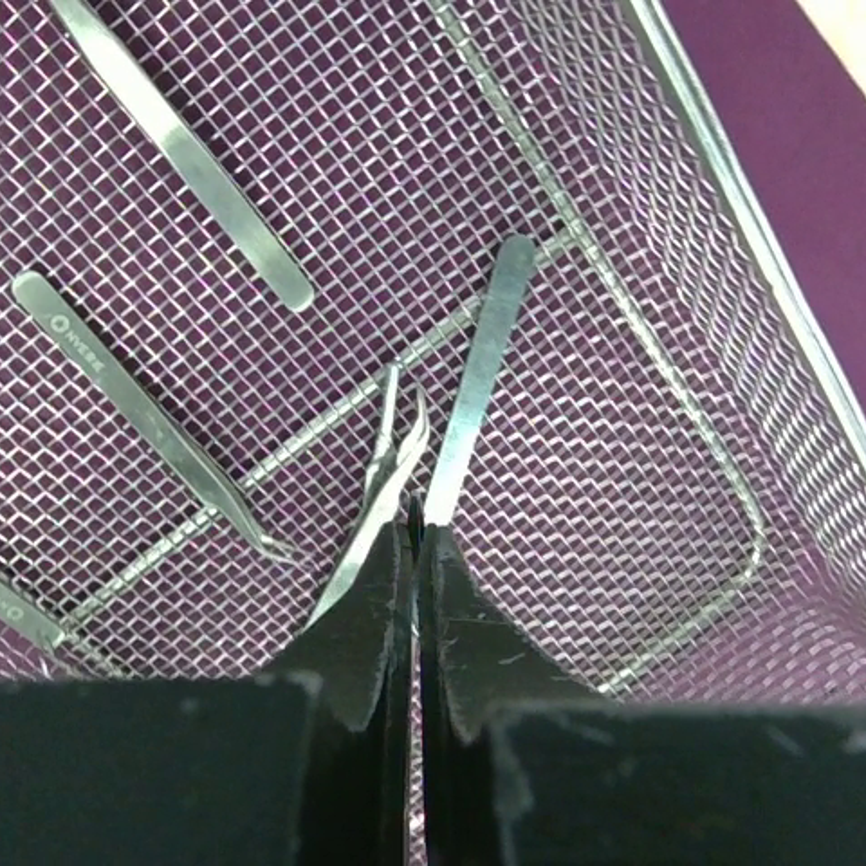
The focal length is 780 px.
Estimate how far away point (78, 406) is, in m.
0.232
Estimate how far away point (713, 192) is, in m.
0.184
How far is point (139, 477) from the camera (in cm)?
24.2
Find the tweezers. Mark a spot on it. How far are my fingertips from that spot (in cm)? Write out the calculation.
Where the fingertips would meet: at (418, 534), depth ≈ 14.9 cm
Tweezers: at (42, 302), depth ≈ 21.5 cm
Ahead = object depth - fingertip depth = 21.5 - 14.9 = 6.6 cm
Right of the fingertips ≈ -10.4 cm
Down from the fingertips ≈ -5.6 cm
Total distance = sqrt(ahead^2 + right^2 + down^2) = sqrt(6.6^2 + (-10.4)^2 + (-5.6)^2) = 13.5 cm
